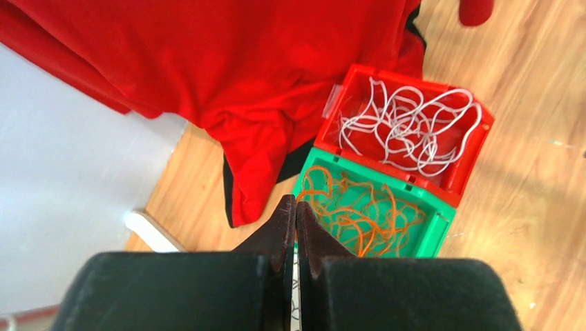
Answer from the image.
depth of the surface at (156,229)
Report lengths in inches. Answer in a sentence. Along the camera's viewing axis, the surface at (156,229) is 19.6 inches out.
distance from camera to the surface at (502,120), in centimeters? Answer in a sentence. The camera is separated from the surface at (502,120) by 37.7 centimeters.
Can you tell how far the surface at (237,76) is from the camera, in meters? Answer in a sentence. The depth of the surface at (237,76) is 0.428 meters.
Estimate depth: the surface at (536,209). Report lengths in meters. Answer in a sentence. The camera is separated from the surface at (536,209) by 0.344 meters.
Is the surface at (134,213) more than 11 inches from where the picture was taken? Yes.
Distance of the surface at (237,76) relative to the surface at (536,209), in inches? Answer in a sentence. Taking depth into account, the surface at (536,209) and the surface at (237,76) are 16.4 inches apart.
